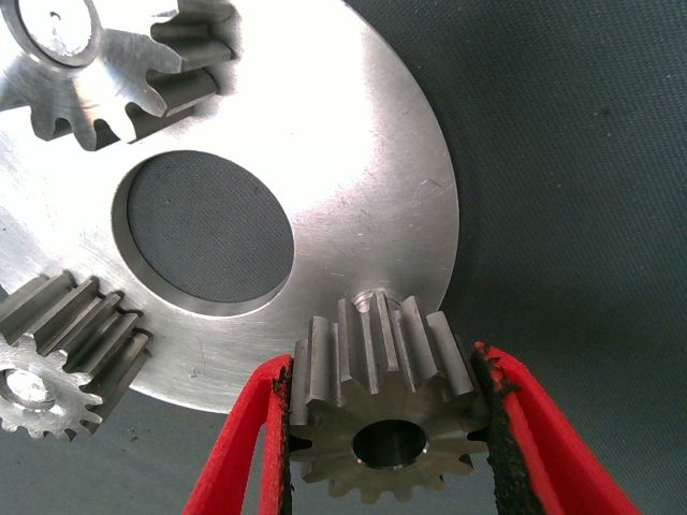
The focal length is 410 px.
the round silver plate range from camera: 4.0 inches
object width the smaller gear: 1.5 inches
straight-line distance the smaller gear to the round silver plate: 2.3 inches
